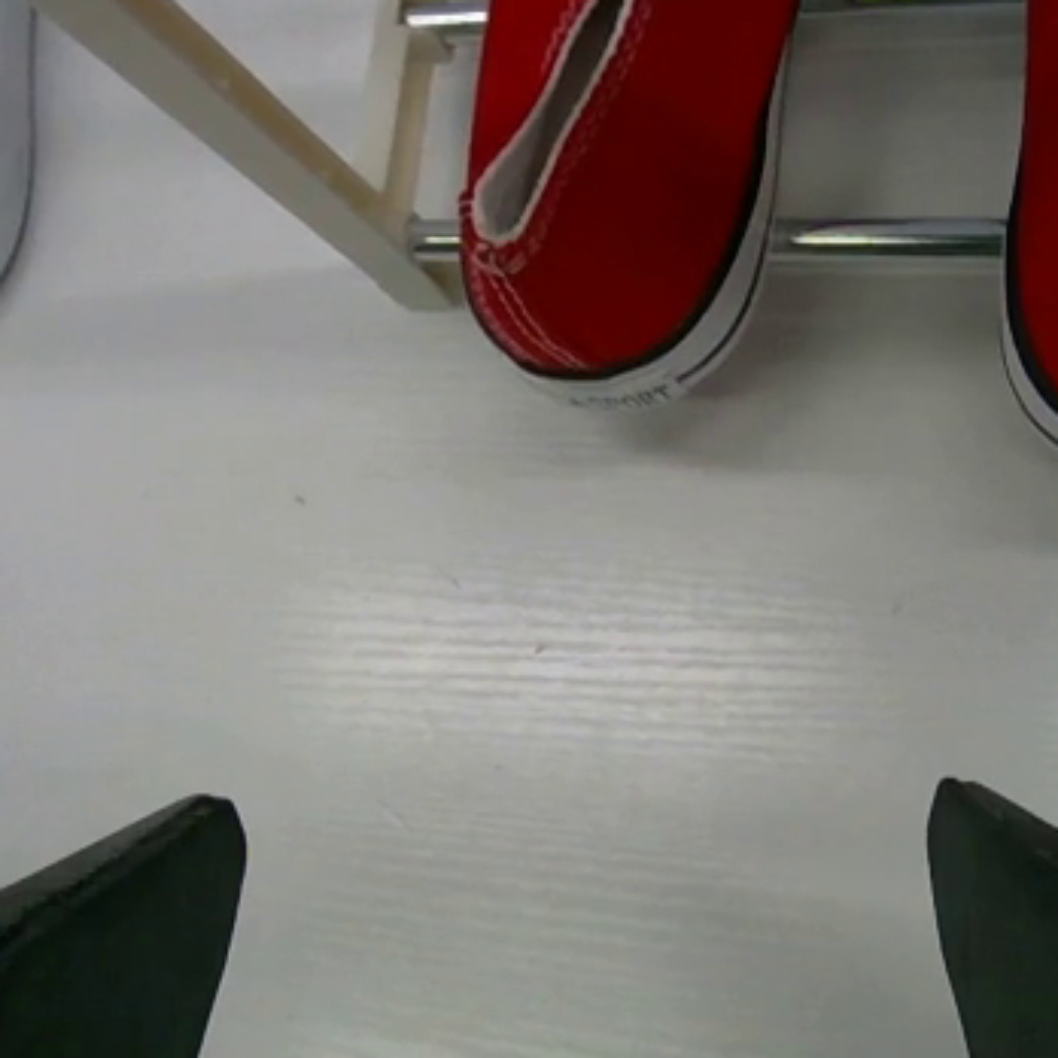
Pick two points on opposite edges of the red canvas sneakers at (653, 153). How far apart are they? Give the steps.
True span ≈ 5.9 cm
Edge pixels: (472, 129), (773, 169)
Span in pixels = √((773 - 472)² + (169 - 129)²) = 304 px
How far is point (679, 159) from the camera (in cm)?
21.5
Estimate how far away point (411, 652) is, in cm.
30.5
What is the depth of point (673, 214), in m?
0.218
